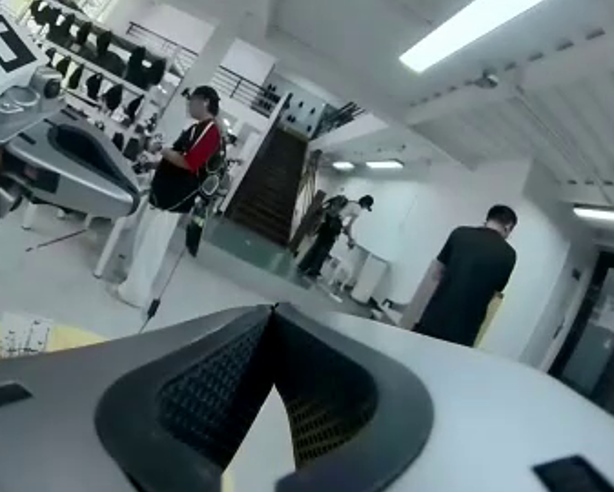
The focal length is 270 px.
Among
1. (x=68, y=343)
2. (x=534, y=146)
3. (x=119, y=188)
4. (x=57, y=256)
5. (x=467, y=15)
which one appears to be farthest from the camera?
(x=534, y=146)

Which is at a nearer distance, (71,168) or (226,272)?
(71,168)

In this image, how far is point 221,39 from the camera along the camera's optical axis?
7.997 ft

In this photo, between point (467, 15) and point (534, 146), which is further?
point (534, 146)

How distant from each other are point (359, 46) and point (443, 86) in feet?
3.148

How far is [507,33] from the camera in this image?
4.354 feet

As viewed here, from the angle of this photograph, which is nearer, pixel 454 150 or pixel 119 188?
pixel 119 188

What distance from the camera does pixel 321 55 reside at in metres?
2.704

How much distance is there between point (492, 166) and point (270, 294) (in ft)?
10.760

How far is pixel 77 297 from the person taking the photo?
154.3cm

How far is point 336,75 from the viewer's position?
9.221 ft

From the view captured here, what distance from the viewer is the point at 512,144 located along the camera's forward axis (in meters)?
2.709

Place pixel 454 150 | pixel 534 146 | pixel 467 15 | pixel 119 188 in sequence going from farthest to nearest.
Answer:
pixel 454 150, pixel 534 146, pixel 467 15, pixel 119 188

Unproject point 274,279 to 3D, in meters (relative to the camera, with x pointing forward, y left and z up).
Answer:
(3.442, 0.395, -0.417)

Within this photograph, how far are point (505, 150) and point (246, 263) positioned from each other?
3.460 m

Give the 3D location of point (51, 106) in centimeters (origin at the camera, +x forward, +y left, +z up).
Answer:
(15.1, 20.9, 10.0)

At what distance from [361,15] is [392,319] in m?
2.692

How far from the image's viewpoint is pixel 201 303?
253.7cm

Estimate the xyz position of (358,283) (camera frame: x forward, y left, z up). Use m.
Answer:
(4.346, -0.777, -0.581)

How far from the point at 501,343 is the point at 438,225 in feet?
5.827

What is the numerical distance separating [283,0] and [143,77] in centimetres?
160.4

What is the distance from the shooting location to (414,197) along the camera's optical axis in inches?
176.17

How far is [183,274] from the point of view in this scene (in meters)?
2.834
